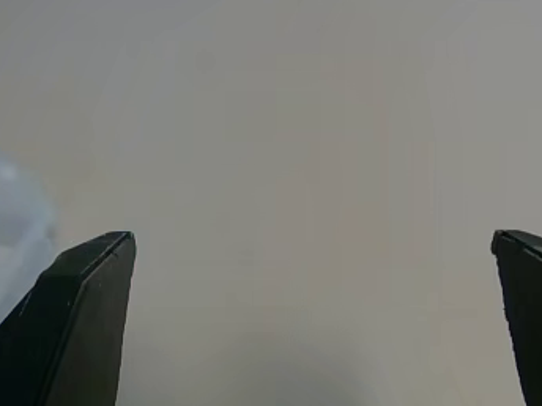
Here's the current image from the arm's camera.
> Depth check: is point x=459, y=287 in front of point x=205, y=49 from the camera's point of view?
A. No
B. Yes
B
> Of the two, point x=73, y=392 and point x=164, y=38, which is closest to the camera?
A. point x=164, y=38
B. point x=73, y=392
B
> How far does the camera sit from point x=337, y=269?
A. 16.3 inches
B. 9.5 inches
C. 5.6 inches
D. 3.3 inches
B
